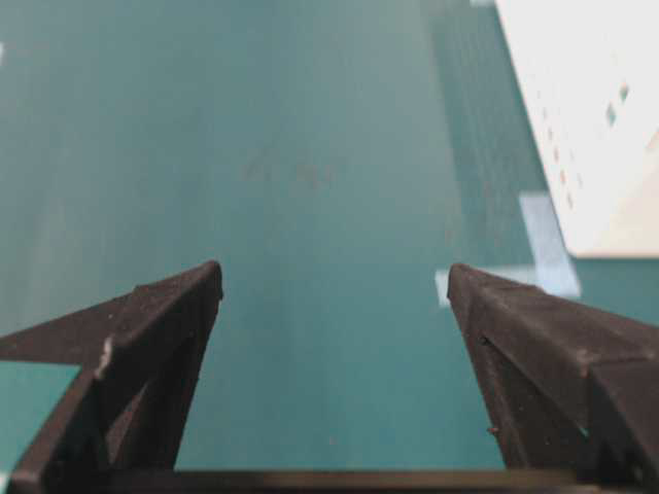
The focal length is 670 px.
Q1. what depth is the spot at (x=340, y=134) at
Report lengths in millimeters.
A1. 390 mm.

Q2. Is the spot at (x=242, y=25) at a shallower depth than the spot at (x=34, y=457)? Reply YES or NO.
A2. NO.

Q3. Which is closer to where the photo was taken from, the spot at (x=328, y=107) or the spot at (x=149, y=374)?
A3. The spot at (x=149, y=374).

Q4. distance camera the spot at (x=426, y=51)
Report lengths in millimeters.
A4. 434 mm.

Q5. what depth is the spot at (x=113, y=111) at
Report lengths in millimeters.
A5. 387 mm.

